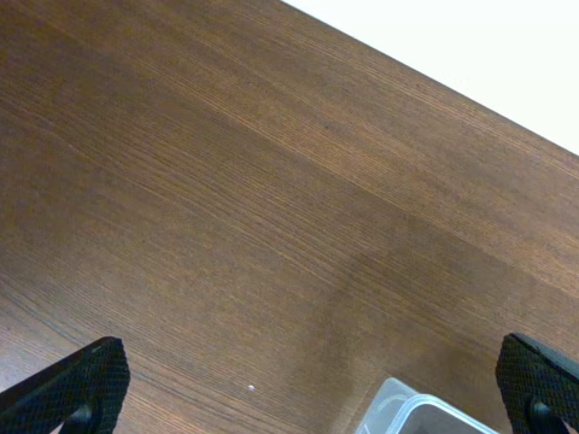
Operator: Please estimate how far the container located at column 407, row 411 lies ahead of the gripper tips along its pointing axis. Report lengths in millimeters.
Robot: 125 millimeters
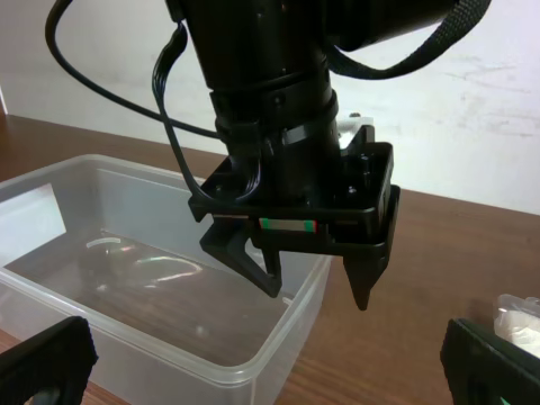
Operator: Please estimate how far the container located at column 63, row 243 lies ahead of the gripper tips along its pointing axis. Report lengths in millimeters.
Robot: 291 millimeters
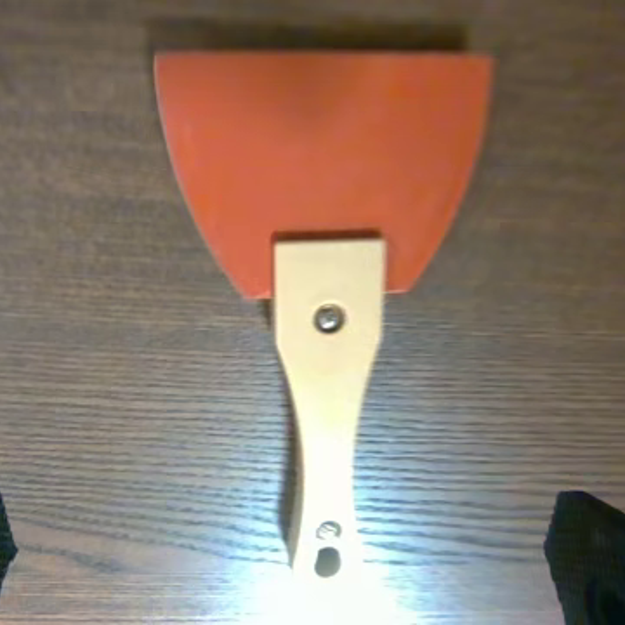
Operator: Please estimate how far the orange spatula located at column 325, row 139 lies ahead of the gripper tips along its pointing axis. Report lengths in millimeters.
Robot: 106 millimeters
